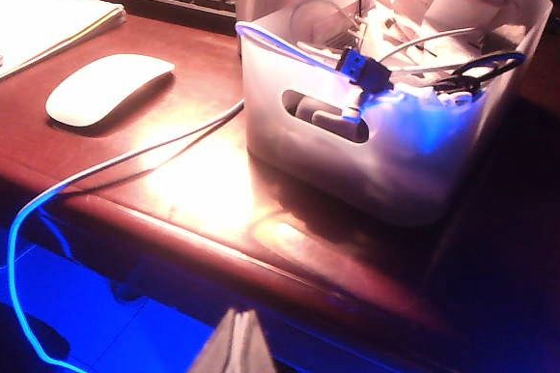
The fingertips would draw even with the translucent box seen at (393, 151) after a forward move of five inches.
The left/right gap between the gripper fingers and the white mouse seen at (108, 88) measures six inches to the left.
With respect to the fingers, the translucent box seen at (393, 151) is located on the right.
